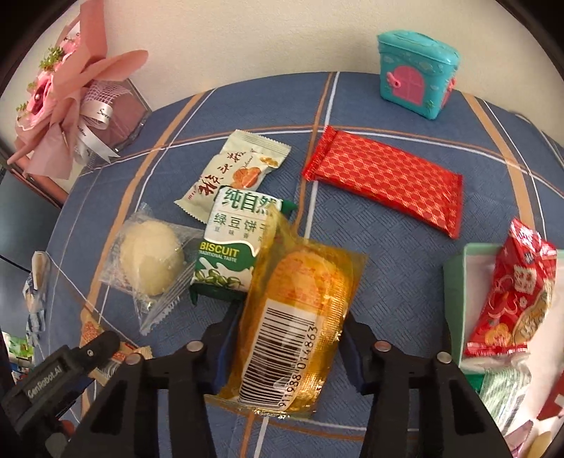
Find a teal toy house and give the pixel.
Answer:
[416, 73]

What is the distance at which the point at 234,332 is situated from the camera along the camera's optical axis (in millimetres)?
92

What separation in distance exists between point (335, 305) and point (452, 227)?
0.10 meters

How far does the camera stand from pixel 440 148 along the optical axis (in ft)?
0.47

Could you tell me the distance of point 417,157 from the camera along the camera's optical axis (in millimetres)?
134

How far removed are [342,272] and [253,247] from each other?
5.0cm

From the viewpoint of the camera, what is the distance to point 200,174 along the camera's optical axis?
0.19 m

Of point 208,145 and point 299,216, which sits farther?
point 208,145

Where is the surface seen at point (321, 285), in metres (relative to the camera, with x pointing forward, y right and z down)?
(0.087, 0.015, 0.015)

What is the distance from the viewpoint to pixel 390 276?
121 mm

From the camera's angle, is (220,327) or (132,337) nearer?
(220,327)

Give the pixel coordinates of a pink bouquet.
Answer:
(63, 92)

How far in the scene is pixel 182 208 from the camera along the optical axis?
16.4cm

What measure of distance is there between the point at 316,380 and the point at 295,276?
0.158ft

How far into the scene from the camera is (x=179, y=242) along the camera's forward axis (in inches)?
5.05

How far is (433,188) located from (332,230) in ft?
0.26

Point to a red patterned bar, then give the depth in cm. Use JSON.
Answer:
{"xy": [384, 179], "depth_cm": 13.3}

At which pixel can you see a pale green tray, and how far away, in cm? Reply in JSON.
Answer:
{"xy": [454, 282], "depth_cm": 9.2}

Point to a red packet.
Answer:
[514,292]

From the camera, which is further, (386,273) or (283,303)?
(386,273)

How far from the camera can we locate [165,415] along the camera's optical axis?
0.12 metres

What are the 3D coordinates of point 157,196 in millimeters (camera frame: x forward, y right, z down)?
(200, -139, -56)

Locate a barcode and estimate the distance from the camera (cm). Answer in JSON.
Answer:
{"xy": [296, 323], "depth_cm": 8.3}
